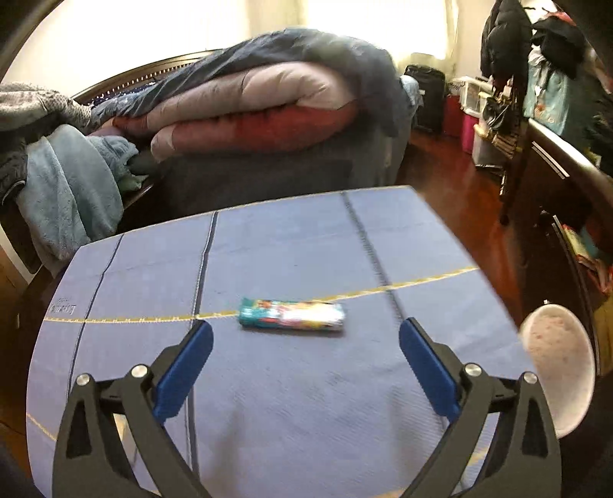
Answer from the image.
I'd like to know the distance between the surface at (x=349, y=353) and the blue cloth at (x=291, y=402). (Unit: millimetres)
54 mm
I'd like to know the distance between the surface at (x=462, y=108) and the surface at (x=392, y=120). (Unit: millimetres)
2186 mm
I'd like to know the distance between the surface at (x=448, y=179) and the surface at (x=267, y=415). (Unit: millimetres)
1715 mm
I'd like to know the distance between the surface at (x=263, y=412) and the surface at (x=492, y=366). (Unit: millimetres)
176 mm
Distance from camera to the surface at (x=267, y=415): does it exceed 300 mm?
no
